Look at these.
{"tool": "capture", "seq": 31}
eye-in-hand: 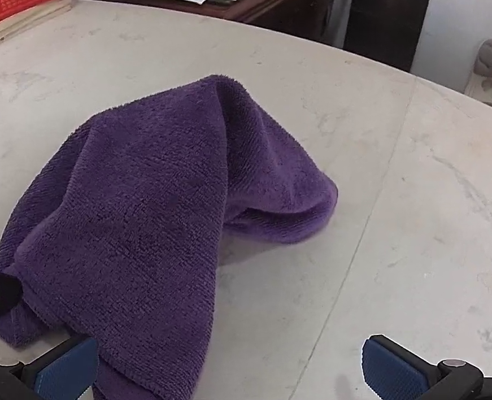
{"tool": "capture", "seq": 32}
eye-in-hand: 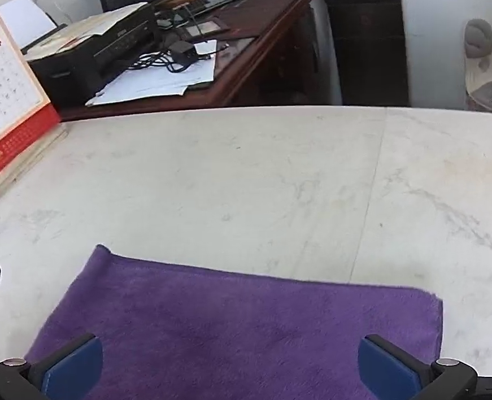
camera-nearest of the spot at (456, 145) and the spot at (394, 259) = the spot at (394, 259)
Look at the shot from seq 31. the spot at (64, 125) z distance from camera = 374 mm
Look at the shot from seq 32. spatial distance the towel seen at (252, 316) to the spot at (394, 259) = 132 mm
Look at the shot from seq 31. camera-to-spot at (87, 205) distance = 222 mm
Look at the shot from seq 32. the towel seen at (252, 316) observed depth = 330 mm
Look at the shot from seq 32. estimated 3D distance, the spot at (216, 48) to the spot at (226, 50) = 43 mm
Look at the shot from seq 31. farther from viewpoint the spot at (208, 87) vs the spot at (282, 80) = the spot at (282, 80)
